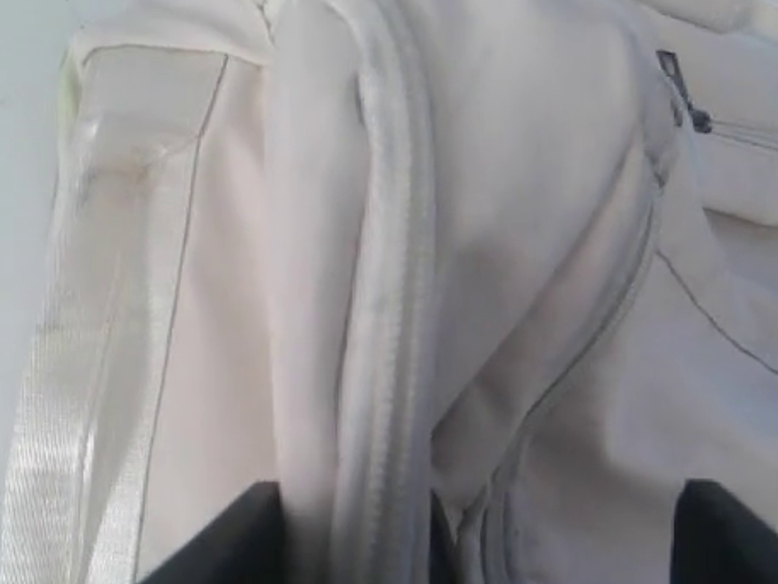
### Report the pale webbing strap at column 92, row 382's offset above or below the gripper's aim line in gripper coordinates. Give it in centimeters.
It's 2.1 cm down in the gripper's frame.

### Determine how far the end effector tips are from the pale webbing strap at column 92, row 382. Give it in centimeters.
14.3 cm, roughly.

